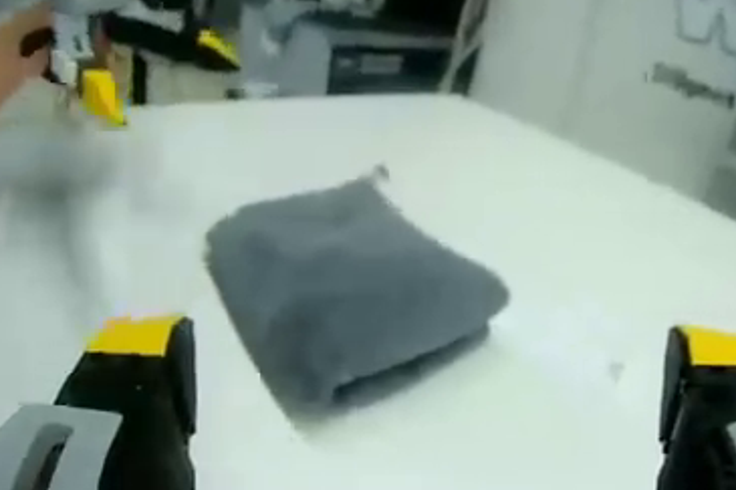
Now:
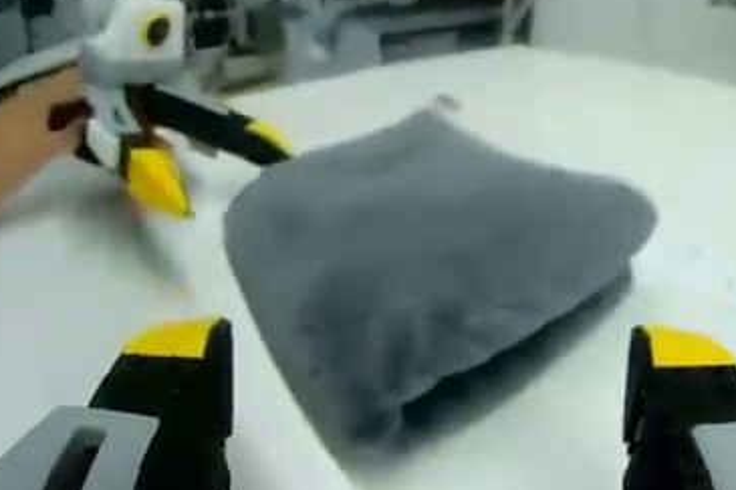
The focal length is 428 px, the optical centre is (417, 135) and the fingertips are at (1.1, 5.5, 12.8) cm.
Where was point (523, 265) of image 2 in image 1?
[414, 315]
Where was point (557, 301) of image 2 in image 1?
[430, 342]
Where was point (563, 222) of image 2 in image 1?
[445, 291]
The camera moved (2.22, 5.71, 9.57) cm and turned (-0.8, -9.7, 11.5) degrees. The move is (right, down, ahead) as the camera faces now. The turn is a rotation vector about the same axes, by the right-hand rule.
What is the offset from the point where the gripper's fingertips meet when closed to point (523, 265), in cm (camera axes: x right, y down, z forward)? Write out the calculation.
Match in image 1: (414, 315)
Lens distortion: too large to triangulate
Depth ≈ 15.7 cm
Right of the camera ≈ 4.1 cm
Down from the camera ≈ 5.0 cm
From the fingertips = (right, down, depth) - fingertips = (4.1, 5.0, 15.7) - (1.1, 5.5, 12.8) = (3.0, -0.5, 2.9) cm
Between the fingers? no
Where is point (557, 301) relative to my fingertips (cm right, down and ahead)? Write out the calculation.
Match in image 1: (430, 342)
Lens distortion: too large to triangulate
Depth ≈ 14.4 cm
Right of the camera ≈ 5.2 cm
Down from the camera ≈ 6.2 cm
From the fingertips = (right, down, depth) - fingertips = (5.2, 6.2, 14.4) - (1.1, 5.5, 12.8) = (4.1, 0.7, 1.6) cm
Between the fingers? no
